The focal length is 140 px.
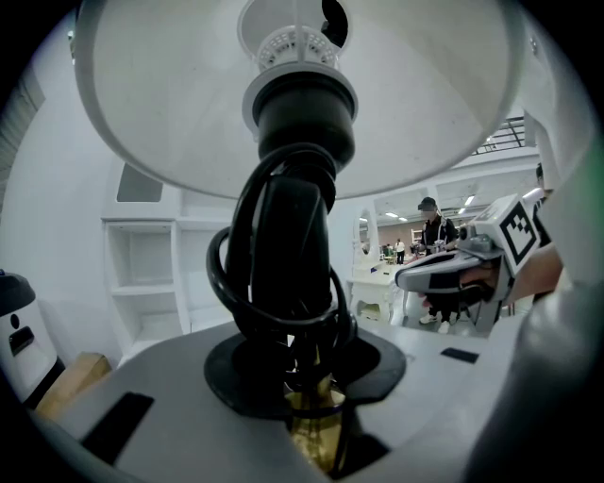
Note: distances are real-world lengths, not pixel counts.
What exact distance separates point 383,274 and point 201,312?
1779 mm

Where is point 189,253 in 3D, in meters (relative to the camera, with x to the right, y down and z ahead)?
(-0.598, 0.067, 0.641)

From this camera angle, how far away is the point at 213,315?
0.67m

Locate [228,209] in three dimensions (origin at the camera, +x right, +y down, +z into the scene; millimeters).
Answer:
(-433, -183, 783)

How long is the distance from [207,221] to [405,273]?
632mm

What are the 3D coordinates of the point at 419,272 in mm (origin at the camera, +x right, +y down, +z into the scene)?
(135, 36, 134)

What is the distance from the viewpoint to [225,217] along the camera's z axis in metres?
0.77

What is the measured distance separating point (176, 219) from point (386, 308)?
5.478 ft

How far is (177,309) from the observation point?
0.41 meters

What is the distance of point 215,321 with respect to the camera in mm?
655

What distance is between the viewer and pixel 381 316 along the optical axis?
1.23 m

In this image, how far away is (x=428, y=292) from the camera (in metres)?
0.13

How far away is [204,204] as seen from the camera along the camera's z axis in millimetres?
694

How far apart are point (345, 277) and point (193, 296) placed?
1.40 meters

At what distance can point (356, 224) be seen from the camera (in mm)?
1717

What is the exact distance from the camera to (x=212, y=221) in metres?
0.52
